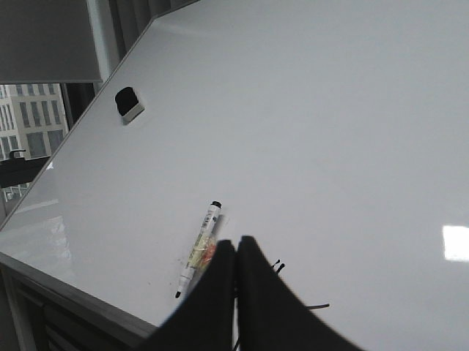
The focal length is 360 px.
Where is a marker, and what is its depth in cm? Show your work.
Position in the image: (201, 245)
Edge pixels: (179, 295), (218, 202)
Span in the image = √((218 - 179)² + (295 - 202)²) = 101 px
True span ≈ 12.6 cm
Distance from the camera = focal length × true span / span in the image = 360 × 12.6 / 101 = 44.9 cm
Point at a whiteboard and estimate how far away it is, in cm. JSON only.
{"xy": [313, 116], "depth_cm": 50.9}
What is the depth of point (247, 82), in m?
0.650
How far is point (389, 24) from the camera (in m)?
0.532
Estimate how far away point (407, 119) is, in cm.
42.1
